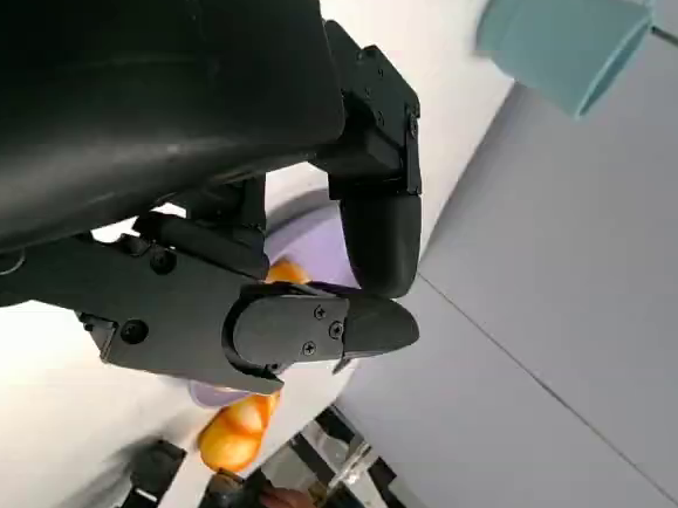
depth of pixel (670, 342)
(Unit: inches) A rough figure will do. 17
Find the distance between pixel (587, 355) and the camera. (Unit: inches) A rough figure will do. 20
Estimate how far from the lens pixel (536, 500) is. (Unit: inches) A rough figure will do. 24
10 inches — is pixel (518, 288) closer than that to the camera? no
